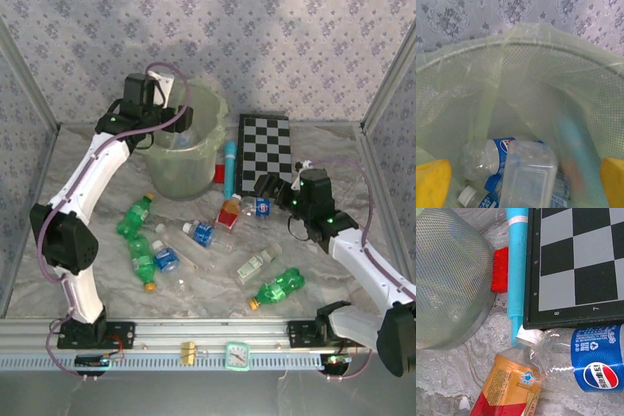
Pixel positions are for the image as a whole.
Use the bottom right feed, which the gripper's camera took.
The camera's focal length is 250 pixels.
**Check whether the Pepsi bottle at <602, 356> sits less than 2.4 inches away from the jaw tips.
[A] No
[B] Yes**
A

